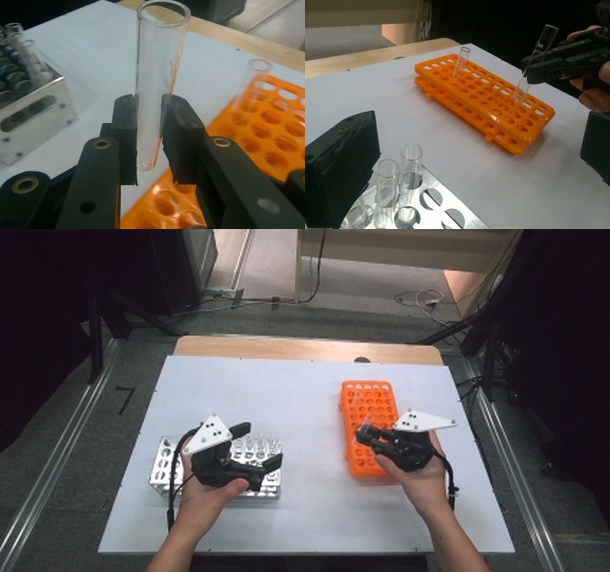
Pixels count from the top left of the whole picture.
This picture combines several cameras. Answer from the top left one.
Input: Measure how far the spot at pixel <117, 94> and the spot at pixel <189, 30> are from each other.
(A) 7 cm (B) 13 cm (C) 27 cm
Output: (C) 27 cm
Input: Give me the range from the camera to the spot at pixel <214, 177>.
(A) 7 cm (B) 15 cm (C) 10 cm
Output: (A) 7 cm
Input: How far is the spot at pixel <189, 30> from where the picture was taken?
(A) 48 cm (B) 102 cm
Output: (A) 48 cm
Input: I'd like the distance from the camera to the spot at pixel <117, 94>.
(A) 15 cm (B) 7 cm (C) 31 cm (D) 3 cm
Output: (C) 31 cm
